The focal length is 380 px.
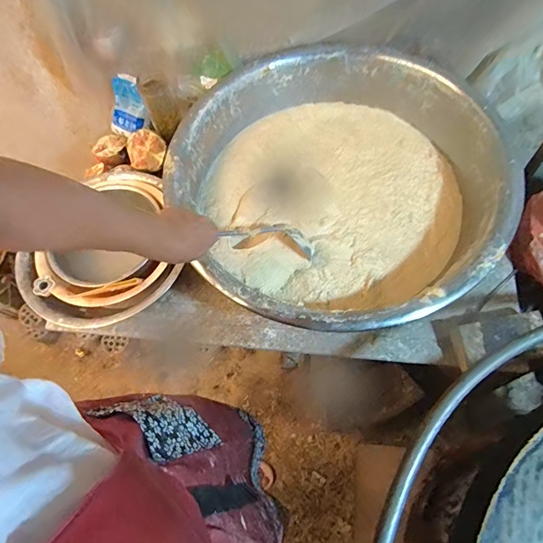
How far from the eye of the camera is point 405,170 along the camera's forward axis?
770 mm

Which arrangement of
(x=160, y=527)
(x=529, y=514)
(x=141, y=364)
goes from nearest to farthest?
(x=160, y=527) → (x=529, y=514) → (x=141, y=364)

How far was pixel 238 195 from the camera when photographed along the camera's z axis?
774 mm

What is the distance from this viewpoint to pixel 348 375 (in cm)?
124.7

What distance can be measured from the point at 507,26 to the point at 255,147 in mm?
500

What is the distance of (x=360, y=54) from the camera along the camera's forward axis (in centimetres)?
78.4

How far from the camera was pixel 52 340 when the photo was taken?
141.2 cm

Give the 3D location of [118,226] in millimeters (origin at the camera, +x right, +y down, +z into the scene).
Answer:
(-165, -48, 409)

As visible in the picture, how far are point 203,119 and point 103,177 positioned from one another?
24.4 centimetres

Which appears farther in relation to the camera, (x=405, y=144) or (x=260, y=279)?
(x=405, y=144)

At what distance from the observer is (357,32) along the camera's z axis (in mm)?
785

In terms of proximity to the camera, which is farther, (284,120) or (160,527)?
(284,120)

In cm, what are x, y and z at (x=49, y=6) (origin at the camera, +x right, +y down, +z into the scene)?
(-46.3, -55.3, 79.2)

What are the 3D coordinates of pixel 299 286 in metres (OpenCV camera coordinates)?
(0.049, 0.026, 0.679)

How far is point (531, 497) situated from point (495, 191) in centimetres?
45.2

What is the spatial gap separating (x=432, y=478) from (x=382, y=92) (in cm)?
77.1

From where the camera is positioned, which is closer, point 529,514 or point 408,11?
point 529,514

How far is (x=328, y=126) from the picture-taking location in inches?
32.89

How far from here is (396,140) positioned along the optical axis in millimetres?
805

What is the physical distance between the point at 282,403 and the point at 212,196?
2.638 ft

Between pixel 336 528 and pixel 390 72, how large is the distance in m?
1.212

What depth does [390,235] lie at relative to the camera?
2.352ft

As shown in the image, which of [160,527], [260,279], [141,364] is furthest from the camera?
[141,364]
